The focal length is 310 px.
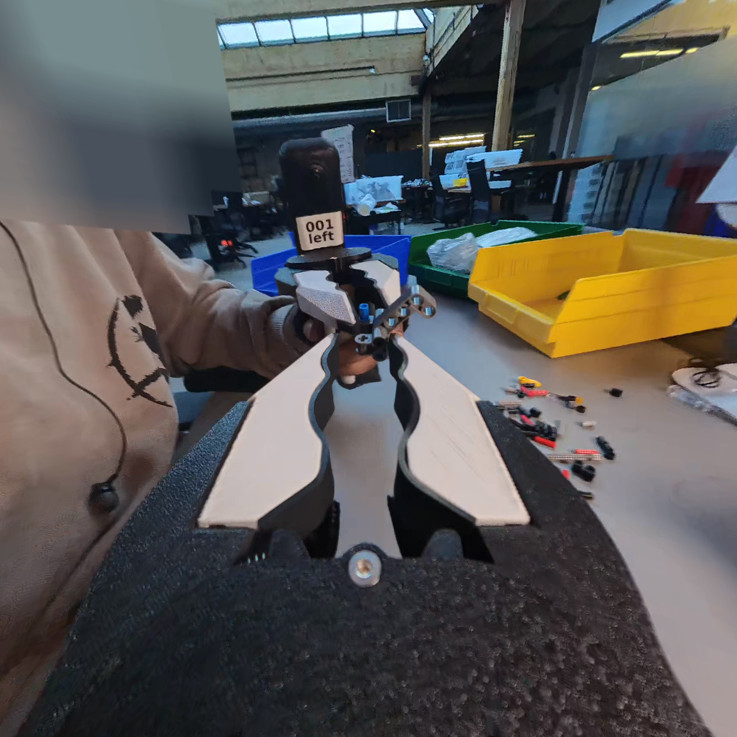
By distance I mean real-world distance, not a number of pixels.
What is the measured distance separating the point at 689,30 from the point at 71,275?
6.248 m

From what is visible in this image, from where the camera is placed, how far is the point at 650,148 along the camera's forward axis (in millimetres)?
3937

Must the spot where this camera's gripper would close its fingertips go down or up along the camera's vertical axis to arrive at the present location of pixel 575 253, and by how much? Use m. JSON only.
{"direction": "up", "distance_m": 0.183}

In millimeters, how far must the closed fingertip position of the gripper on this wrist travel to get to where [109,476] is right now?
208

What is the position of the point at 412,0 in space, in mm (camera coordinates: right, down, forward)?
(558, -4630, 3895)

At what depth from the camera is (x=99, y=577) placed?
0.054m

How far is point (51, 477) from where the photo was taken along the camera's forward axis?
18.2cm

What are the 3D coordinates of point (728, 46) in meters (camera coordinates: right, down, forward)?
(3.593, -3.213, 3.087)

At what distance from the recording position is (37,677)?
0.521ft

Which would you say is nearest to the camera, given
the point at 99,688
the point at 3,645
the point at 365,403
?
the point at 99,688

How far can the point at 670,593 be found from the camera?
169mm

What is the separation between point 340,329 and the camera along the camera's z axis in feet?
0.545

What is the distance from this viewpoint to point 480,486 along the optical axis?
6.9 centimetres

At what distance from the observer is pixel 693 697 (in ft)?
0.445

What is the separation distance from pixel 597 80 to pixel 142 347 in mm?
6974

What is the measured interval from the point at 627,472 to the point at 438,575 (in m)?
0.268

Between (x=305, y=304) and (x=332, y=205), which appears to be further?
(x=332, y=205)

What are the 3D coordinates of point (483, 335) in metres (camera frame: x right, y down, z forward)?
(0.171, -0.050, 0.461)

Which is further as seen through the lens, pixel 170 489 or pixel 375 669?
pixel 170 489

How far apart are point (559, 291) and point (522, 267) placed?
9.4cm

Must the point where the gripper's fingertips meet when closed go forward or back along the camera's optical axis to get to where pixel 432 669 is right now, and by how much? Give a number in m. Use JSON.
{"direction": "back", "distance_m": 0.111}

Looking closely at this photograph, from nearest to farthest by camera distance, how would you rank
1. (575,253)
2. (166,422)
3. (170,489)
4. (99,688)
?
1. (99,688)
2. (170,489)
3. (166,422)
4. (575,253)

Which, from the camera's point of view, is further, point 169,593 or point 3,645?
point 3,645

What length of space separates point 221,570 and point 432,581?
0.120 ft

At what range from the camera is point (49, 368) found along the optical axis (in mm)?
193

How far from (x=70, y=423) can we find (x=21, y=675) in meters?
0.130

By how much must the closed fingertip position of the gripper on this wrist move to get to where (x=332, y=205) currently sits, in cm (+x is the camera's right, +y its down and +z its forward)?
(-3.0, -12.2, 10.6)
